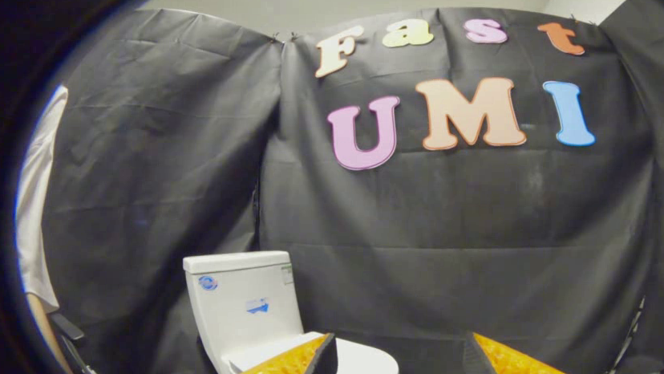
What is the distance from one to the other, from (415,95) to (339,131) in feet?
1.108

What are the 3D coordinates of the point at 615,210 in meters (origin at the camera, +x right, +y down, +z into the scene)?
(0.908, 0.025, 0.483)

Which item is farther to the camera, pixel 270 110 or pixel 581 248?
pixel 270 110

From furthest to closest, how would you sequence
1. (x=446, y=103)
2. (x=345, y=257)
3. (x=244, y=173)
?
1. (x=244, y=173)
2. (x=345, y=257)
3. (x=446, y=103)

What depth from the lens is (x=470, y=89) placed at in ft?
2.614

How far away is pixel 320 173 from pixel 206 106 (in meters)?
0.639

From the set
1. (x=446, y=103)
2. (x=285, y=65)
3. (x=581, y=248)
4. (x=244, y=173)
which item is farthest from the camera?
(x=285, y=65)

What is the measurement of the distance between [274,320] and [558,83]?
139.9cm

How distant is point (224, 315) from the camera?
2.135 feet

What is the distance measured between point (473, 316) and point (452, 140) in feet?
2.304

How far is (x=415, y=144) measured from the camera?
0.881 metres

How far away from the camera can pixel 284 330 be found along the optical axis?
0.769 metres

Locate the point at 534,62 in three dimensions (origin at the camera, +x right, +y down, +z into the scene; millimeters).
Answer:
(695, -625, 689)

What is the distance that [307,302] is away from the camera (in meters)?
1.021

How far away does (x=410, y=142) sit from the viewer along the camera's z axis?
35.13 inches

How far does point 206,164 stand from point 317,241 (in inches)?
23.16

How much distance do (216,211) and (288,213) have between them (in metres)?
0.312

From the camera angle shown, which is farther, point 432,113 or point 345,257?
point 345,257

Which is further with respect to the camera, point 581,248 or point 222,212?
point 222,212

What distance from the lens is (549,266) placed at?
0.589 metres

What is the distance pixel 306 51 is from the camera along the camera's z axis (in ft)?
4.177

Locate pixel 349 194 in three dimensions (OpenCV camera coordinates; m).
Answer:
(0.064, 0.033, 0.997)

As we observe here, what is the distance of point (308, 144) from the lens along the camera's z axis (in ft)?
3.725
